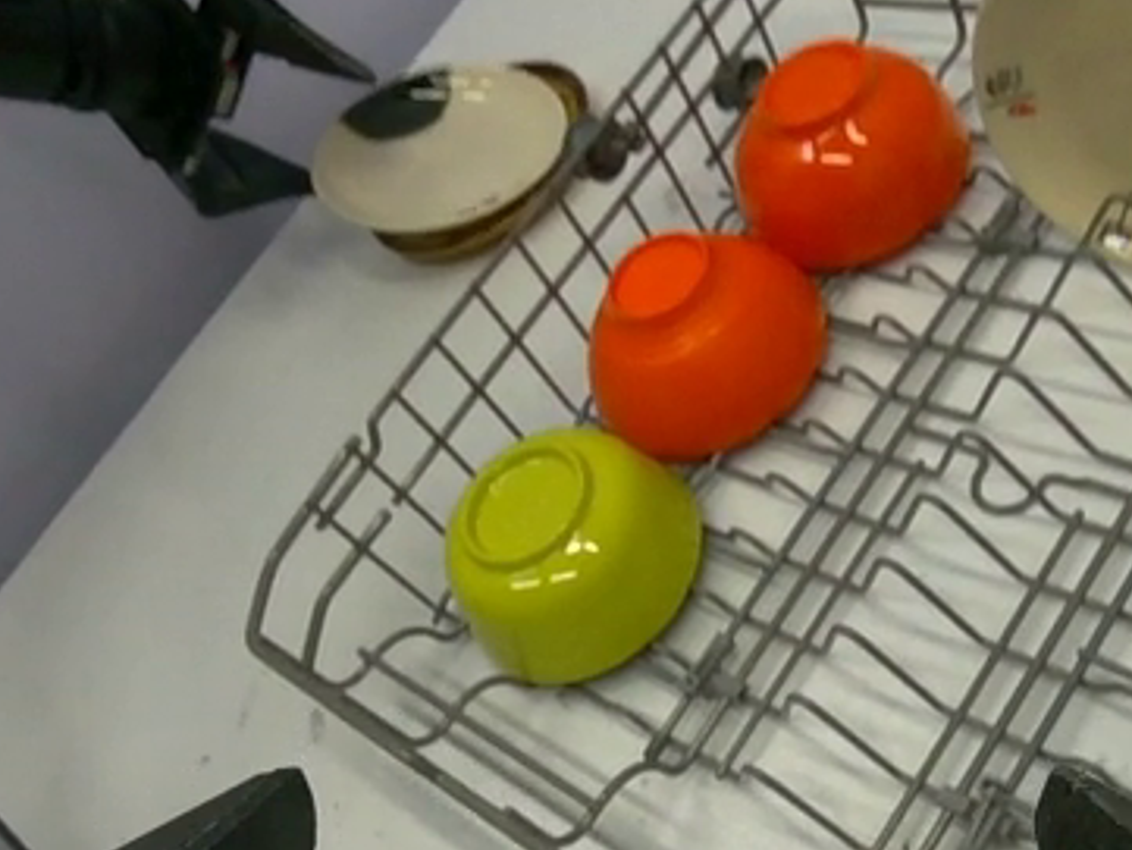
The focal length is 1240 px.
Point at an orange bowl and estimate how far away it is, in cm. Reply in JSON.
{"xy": [851, 148], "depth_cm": 52.6}
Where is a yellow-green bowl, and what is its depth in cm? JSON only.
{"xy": [572, 541], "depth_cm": 48.3}
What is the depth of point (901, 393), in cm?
52.0
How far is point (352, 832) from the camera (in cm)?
53.8
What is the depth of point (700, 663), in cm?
48.9
